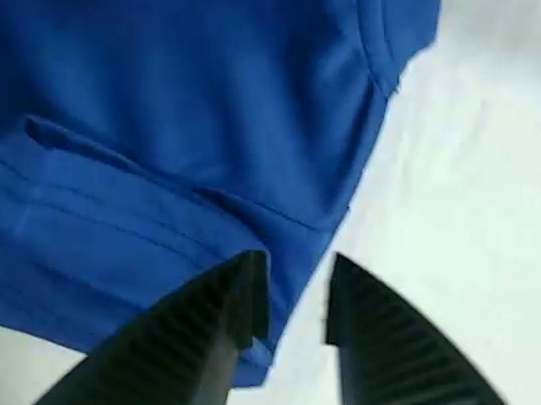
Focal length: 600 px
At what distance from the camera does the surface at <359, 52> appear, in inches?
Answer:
7.7 in
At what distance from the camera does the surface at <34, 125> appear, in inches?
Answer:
7.7 in
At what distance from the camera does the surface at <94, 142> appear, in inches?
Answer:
7.8 in
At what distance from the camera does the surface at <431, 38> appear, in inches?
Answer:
7.9 in
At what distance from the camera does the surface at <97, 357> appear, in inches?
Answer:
3.9 in
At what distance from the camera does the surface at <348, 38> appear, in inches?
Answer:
7.6 in
